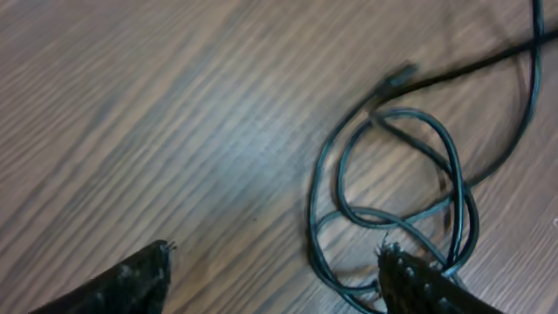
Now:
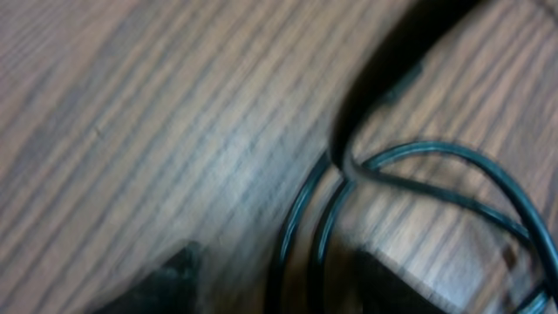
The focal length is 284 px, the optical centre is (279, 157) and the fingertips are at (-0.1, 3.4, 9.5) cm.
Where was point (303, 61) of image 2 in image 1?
[347, 54]
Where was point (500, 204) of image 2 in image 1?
[443, 153]
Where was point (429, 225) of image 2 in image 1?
[397, 162]
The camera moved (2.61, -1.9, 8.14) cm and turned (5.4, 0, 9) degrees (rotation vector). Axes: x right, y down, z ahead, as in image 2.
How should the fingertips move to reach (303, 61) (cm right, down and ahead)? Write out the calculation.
Match in image 1: (347, 54)
Lens distortion: small
Corrected for the turn = (347, 54) rotated by (-5.4, 0, -9) degrees = (331, 74)
Parallax in x = 331 - 303 = 28 px
Pixels from centre = 331 - 279 = 52 px
Depth = (focal length × move right - pixels from centre × move ahead) / parallax = (284 × 2.61 - 52 × 8.14) / 28 = (741.24 - 423.28) / 28 = 317.96 / 28 = 11.4 cm
Right of the camera = (x - centre x) × depth / focal length = (303 - 279) × 11.4 / 284 = 1.0 cm
Down from the camera = (y - centre y) × depth / focal length = (61 - 157) × 11.4 / 284 = -3.9 cm
From the fingertips = (right, down, depth) - fingertips = (1.0, -3.9, 11.4) - (-0.1, 3.4, 9.5) = (1.1, -7.3, 1.9) cm
Between the fingers? no
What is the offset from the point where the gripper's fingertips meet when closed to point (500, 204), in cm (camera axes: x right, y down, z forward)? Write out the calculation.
Match in image 1: (443, 153)
Lens distortion: small
Corrected for the turn = (443, 153) rotated by (-5.4, 0, -9) degrees = (442, 154)
Parallax in x = 442 - 500 = -58 px
Pixels from centre = 442 - 279 = 163 px
Depth = (focal length × move right - pixels from centre × move ahead) / parallax = (284 × 2.61 - 163 × 8.14) / (-58) = (741.24 - 1326.82) / (-58) = -585.58 / (-58) = 10.1 cm
Right of the camera = (x - centre x) × depth / focal length = (500 - 279) × 10.1 / 284 = 7.9 cm
Down from the camera = (y - centre y) × depth / focal length = (204 - 157) × 10.1 / 284 = 1.7 cm
From the fingertips = (right, down, depth) - fingertips = (7.9, 1.7, 10.1) - (-0.1, 3.4, 9.5) = (8.0, -1.7, 0.6) cm
Between the fingers? no
